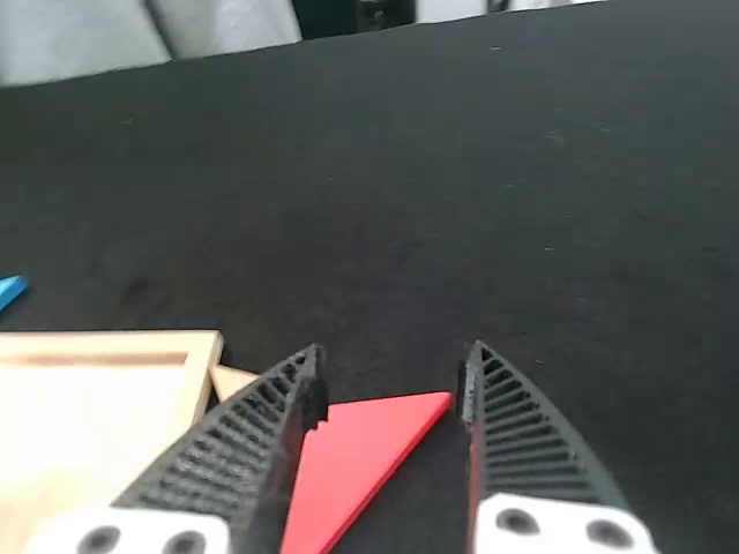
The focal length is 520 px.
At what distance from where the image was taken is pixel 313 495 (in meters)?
0.175

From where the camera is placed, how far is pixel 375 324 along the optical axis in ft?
0.703

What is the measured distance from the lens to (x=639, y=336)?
19.6 cm

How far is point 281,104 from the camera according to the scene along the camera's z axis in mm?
312

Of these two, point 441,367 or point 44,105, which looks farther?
point 44,105

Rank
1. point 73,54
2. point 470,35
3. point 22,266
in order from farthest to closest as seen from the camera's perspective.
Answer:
point 73,54 → point 470,35 → point 22,266

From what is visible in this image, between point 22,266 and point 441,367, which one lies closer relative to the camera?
point 441,367

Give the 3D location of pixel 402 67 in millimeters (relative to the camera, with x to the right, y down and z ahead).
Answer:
(24, -122, 317)

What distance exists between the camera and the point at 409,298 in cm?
21.9

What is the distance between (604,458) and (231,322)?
0.150 m

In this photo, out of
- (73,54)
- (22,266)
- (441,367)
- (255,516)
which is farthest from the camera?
(73,54)

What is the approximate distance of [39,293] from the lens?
251mm

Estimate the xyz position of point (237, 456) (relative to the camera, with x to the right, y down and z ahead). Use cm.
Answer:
(-2.2, 3.3, 9.3)

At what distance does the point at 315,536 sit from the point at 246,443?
90 millimetres

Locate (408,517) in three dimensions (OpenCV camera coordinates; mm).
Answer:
(15, 80, 170)

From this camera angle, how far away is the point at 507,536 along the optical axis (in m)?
0.074

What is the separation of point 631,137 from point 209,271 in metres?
0.213

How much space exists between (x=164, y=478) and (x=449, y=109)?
250mm

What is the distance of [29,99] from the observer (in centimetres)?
35.8

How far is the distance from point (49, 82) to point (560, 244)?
0.356m

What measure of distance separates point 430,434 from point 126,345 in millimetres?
132

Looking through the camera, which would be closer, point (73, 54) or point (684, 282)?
point (684, 282)

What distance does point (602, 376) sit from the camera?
189 mm
